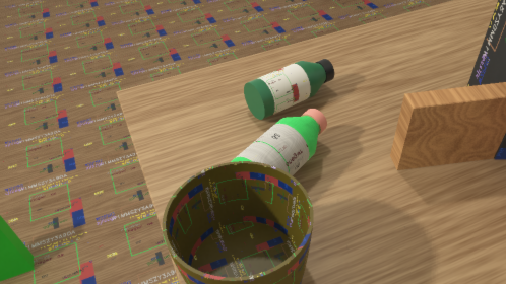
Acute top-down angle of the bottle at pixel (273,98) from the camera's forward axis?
61 deg.

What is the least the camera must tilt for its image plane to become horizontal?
49 deg.

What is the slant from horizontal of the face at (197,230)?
84 deg.

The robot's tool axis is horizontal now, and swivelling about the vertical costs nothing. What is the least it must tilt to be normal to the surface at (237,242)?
90 deg.

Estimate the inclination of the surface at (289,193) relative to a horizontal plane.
87 deg.

